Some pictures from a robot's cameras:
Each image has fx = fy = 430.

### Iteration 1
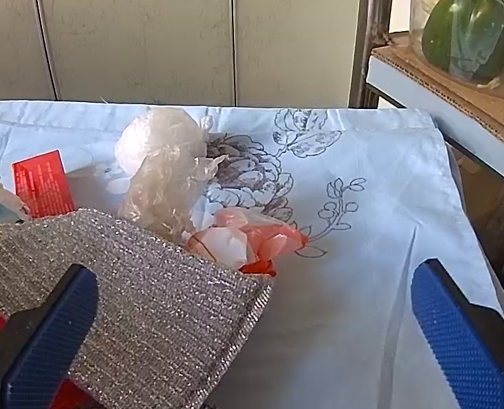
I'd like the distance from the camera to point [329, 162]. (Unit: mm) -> 330 millimeters
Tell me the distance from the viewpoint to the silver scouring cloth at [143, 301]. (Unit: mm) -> 179 millimeters
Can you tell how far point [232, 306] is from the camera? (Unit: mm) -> 181 millimeters
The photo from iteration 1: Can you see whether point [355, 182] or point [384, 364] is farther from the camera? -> point [355, 182]

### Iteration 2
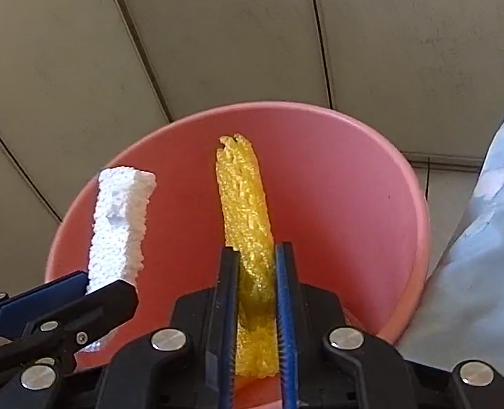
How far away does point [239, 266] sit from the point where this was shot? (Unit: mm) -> 117 millimeters
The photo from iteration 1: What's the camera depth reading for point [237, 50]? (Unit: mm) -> 898 millimeters
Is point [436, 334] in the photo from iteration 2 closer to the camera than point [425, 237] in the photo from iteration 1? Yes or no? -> yes

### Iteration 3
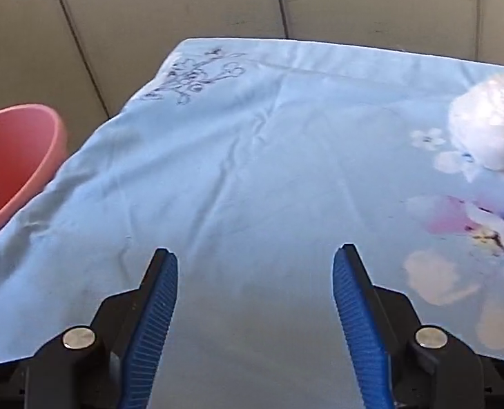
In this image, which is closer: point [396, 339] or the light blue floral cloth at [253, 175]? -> point [396, 339]
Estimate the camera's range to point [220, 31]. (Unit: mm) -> 731 millimeters
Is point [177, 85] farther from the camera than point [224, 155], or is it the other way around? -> point [177, 85]
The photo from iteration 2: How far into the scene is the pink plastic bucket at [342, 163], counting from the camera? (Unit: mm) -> 285 millimeters
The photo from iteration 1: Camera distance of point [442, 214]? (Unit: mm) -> 273 millimeters
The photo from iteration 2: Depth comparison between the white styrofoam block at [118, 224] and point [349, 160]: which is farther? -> point [349, 160]
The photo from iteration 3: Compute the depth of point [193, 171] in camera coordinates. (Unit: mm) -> 277 millimeters
